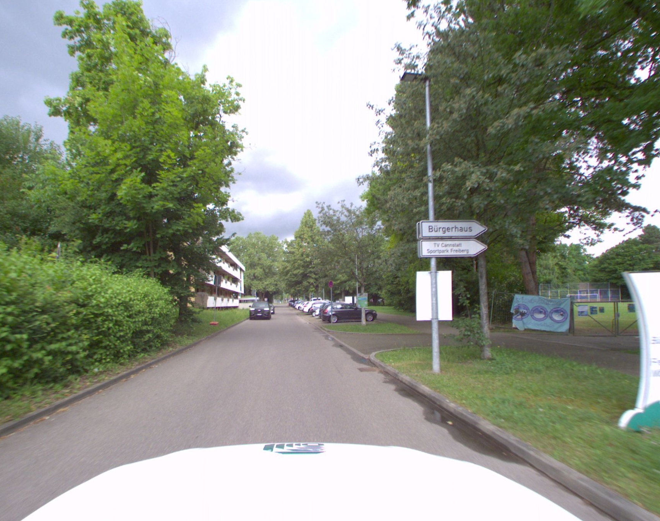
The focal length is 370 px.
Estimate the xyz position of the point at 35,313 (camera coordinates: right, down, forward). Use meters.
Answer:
(-4.69, 0.82, 5.38)

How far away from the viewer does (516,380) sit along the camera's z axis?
696 cm

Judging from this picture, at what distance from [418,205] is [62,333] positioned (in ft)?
24.5

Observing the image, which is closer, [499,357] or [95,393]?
[95,393]

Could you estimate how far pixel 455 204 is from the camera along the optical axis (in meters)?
9.69

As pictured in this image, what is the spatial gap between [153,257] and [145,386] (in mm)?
7744

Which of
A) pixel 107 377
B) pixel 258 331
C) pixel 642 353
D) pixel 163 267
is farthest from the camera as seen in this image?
pixel 258 331

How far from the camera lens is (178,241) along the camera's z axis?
13.9 m

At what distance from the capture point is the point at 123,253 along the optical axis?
13619 mm

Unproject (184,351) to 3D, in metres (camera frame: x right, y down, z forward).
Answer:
(-4.86, 2.98, 11.66)

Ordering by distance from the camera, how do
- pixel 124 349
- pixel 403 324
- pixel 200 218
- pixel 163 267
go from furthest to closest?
pixel 403 324, pixel 163 267, pixel 200 218, pixel 124 349

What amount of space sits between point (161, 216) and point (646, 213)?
21.4m

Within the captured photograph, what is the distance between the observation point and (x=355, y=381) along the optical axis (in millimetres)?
7371

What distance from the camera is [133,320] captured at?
8560 mm

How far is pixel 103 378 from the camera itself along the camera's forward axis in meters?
6.49

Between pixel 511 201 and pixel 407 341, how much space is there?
24.9 ft

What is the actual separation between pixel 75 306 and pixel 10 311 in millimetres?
1663

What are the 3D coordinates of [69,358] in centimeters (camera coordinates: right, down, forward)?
(-454, 165, 586)

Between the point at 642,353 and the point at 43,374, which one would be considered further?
the point at 43,374

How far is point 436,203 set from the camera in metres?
8.47

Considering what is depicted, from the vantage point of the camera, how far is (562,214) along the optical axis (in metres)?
23.3

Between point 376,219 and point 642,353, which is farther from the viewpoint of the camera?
point 376,219

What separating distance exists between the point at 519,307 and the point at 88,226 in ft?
66.3
